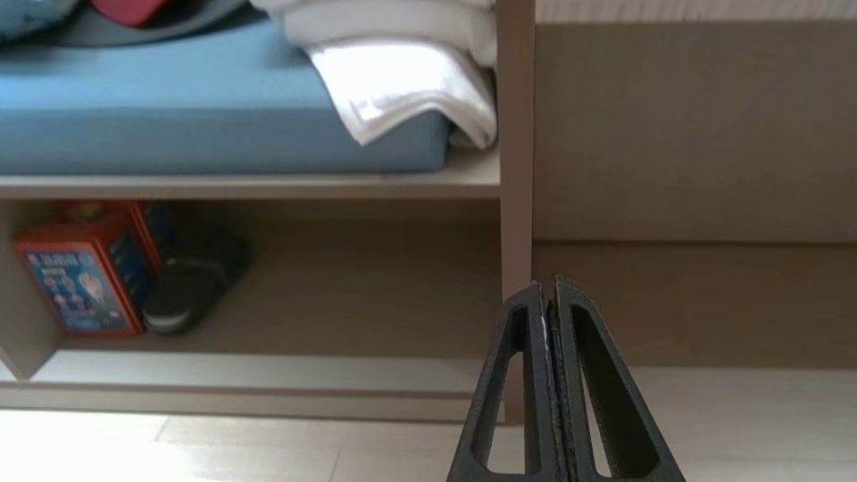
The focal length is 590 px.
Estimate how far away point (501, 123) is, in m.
0.615
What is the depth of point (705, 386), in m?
0.984
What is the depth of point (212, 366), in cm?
94.5
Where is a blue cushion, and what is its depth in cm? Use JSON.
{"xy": [205, 103], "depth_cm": 65.2}
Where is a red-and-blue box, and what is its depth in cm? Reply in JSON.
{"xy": [83, 255], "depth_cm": 90.1}
